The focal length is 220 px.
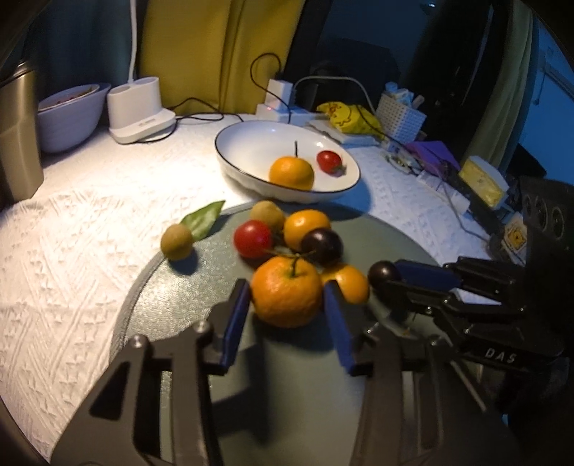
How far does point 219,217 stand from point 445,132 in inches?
43.25

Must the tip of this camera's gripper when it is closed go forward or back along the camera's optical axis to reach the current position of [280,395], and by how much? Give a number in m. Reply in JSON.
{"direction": "back", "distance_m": 0.033}

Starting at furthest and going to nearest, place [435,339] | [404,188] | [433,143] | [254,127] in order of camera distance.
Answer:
[433,143] > [404,188] > [254,127] > [435,339]

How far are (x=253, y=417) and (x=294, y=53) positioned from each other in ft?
1.832

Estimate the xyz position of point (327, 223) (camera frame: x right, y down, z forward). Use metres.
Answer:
(0.031, -0.006, 0.161)

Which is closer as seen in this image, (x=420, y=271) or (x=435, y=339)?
(x=435, y=339)

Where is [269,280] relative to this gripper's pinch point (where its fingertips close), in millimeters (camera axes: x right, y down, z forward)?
(-8, -9, -18)

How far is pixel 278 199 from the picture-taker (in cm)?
21.2

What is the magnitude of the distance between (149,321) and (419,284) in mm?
193

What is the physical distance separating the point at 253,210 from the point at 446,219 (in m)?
0.320

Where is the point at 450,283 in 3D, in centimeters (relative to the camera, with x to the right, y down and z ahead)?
(12.8, 4.0, 13.1)

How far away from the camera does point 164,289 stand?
12.4 cm

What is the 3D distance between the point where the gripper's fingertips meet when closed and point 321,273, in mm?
27

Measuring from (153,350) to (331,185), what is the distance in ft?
0.791

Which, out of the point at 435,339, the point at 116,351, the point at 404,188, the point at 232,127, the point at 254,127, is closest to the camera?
the point at 435,339

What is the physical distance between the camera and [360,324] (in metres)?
0.079

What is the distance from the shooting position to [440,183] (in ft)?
1.119

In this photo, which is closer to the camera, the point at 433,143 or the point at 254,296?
the point at 254,296

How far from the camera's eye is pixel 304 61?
385 mm

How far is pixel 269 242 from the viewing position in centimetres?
15.0

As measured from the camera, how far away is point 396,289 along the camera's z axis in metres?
0.128

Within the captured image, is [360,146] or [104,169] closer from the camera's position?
[104,169]

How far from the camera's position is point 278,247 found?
0.172 meters

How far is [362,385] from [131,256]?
0.182 m

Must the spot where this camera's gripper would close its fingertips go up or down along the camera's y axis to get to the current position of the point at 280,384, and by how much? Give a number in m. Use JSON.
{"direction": "down", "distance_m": 0.051}

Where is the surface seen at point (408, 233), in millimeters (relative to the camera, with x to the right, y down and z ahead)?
(150, 2, 238)

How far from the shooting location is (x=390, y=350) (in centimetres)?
6.3
